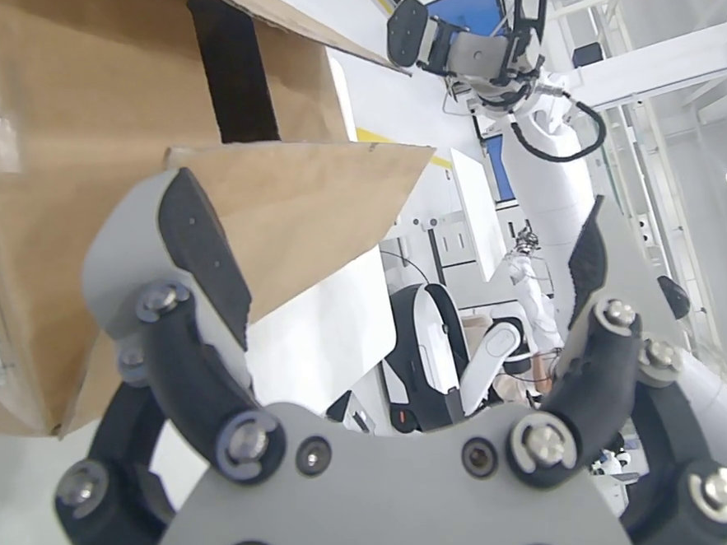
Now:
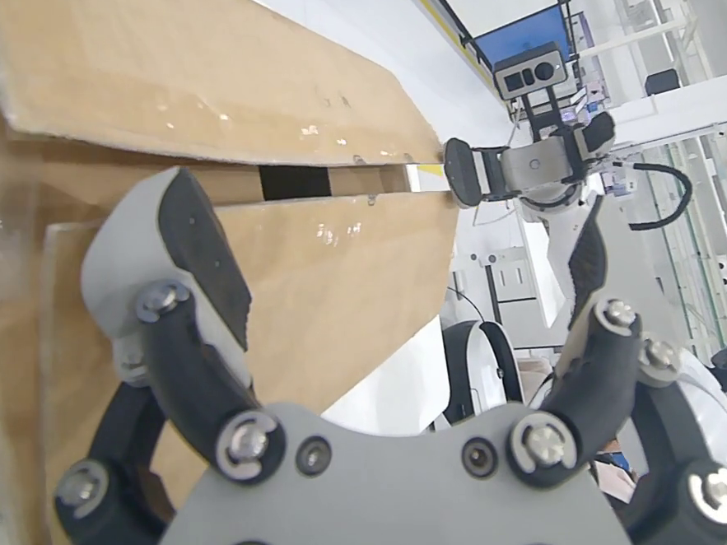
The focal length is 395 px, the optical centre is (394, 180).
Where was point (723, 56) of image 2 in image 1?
[642, 30]
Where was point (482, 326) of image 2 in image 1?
[427, 288]
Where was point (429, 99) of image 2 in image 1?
[367, 72]
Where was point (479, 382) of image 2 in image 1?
[426, 338]
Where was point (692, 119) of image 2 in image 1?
[614, 90]
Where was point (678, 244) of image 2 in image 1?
hidden
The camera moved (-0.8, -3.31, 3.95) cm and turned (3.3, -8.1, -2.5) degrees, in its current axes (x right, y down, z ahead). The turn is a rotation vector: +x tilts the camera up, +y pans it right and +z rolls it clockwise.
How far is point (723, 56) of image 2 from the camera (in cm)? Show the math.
In image 1: (642, 30)
Lens distortion: too large to triangulate
Depth ≈ 504.0 cm
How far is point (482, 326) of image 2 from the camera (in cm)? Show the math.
In image 1: (427, 288)
Lens distortion: small
Without the rotation = (427, 288) rotated by (-3.3, 8.1, 2.5) degrees = (480, 318)
Parallax in y = 318 − 326 = -8 px, too small to triangulate
Depth ≈ 193.7 cm
